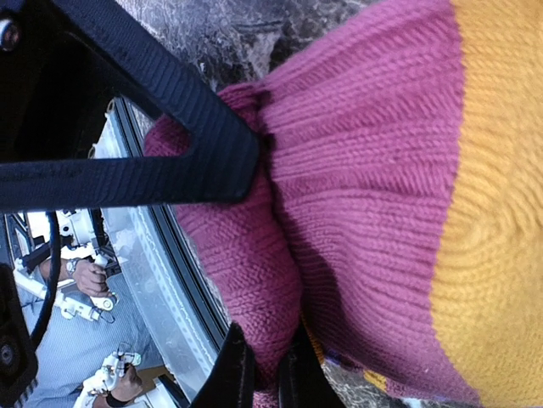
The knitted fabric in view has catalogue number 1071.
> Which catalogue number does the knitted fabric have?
The knitted fabric's catalogue number is 1071.
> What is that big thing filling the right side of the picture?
A ribbed knit fabric item
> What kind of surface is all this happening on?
It looks like a dark grey, marbled or stone-patterned tabletop.
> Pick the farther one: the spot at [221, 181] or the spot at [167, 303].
spot at [167, 303]
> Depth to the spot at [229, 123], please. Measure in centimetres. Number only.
6.2
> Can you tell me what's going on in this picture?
Dark gripper fingers are in close contact with a bunched-up piece of purple and yellow ribbed knit fabric on a marbled surface. In the lower left, beyond the table's edge, a person's hands can be seen with white mechanical equipment around them.
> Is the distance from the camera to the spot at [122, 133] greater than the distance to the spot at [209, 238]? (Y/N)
Y
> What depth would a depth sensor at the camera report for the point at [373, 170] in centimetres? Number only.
4.9
